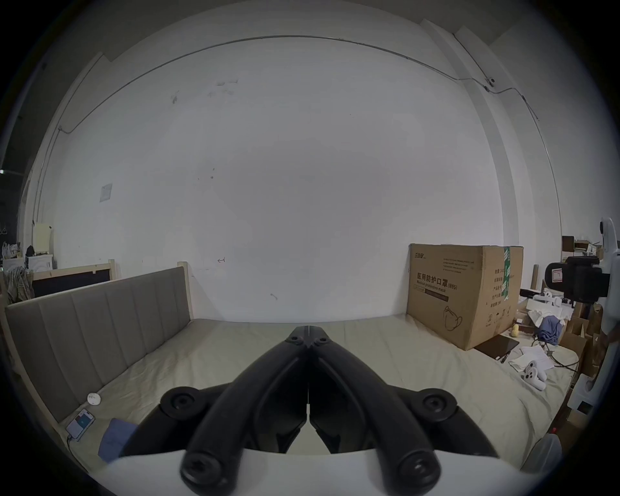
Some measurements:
How far does the camera sit from pixel 380,217? Tell me briefly.
114.3 cm from the camera.

Length of the straight line joining pixel 227,164 and pixel 164,289? Tell me briefly.
Close to 86.3 cm.

Please report the distance between the lens and pixel 372,211. Tell me briefly.
The camera is 113.7 cm from pixel 372,211.

Q: distance between pixel 417,157 and pixel 273,313? Tell me briefly.
Roughly 153.9 cm.

Camera-to-pixel 417,157 range? Tell me briefly.
Around 114.8 cm.

please estimate depth for pixel 164,289
Tell me briefly.
Somewhere near 76.6 cm.

Is the gap between the camera and pixel 273,313 smaller than 200 cm?
yes

